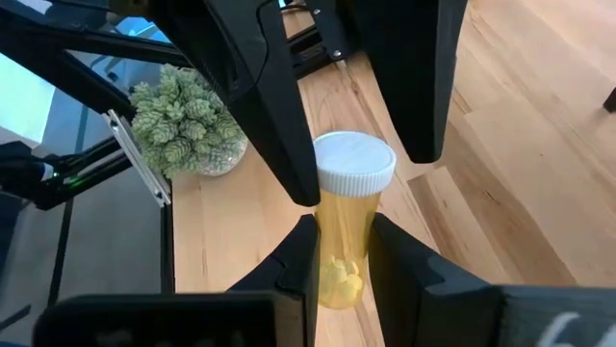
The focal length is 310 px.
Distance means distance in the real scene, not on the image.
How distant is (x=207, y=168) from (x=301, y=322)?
35.8 cm

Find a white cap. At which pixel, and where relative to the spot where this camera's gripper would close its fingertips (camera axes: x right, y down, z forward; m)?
(355, 163), offset (0.001, -0.022, -0.018)

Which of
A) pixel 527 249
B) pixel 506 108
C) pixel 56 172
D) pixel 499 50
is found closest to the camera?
pixel 527 249

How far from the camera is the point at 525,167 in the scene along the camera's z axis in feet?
0.994

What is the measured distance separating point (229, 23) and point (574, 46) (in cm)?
41.7

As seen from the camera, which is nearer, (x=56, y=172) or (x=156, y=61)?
(x=156, y=61)

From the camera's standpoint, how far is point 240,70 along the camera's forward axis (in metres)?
0.072

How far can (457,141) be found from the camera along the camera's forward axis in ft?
1.113

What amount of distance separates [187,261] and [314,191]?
0.368m

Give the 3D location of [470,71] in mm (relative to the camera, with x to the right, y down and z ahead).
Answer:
(186, -121, 370)

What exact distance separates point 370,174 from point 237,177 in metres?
0.363

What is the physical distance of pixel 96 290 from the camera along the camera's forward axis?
1.525 meters

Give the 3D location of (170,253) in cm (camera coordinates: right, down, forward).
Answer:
(-19.3, 10.8, 41.7)

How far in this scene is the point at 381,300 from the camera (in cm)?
8.7

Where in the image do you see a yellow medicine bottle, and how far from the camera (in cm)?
[339, 245], 10.2 cm

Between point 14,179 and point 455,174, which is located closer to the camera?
point 455,174

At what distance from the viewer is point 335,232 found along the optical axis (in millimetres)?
100

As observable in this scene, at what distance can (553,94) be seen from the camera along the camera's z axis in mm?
322

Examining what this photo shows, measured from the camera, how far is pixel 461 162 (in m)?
0.328
